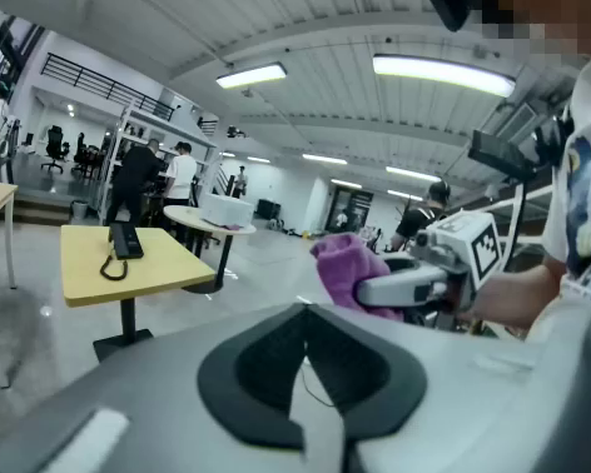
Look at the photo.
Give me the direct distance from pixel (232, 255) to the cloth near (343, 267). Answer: Approx. 3.14 m.
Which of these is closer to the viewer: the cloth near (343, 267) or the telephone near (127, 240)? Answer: The cloth.
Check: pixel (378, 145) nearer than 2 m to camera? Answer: No.
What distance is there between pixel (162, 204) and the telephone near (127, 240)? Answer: Approx. 2.70 m.
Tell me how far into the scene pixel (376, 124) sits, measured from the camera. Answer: Approx. 2.59 m.
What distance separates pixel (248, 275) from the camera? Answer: Approx. 2.62 m.
